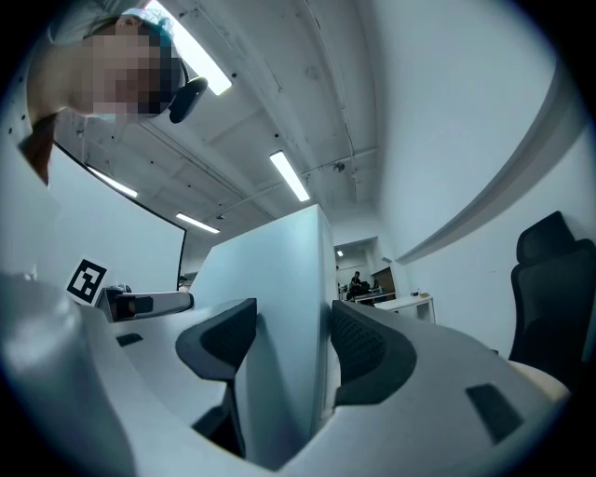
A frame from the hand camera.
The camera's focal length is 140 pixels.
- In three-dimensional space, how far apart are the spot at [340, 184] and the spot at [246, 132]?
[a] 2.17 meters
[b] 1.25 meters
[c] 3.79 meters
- a
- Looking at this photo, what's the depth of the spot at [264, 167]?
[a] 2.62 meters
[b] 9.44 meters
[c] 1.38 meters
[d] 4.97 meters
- a
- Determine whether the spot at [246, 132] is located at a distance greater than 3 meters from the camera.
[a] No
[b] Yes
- a
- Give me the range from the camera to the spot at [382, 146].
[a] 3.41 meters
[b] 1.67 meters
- b
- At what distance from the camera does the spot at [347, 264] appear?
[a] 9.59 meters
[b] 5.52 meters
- b
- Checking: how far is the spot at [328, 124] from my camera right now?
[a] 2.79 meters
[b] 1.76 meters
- b
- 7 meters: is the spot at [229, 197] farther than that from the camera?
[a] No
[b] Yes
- a
